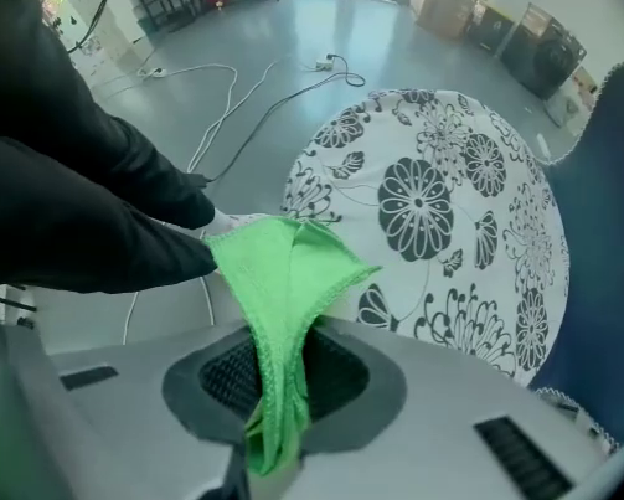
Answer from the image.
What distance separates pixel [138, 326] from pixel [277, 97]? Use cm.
113.5 cm.

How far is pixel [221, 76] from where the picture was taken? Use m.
0.694 m.

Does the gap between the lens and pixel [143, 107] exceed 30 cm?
Yes.

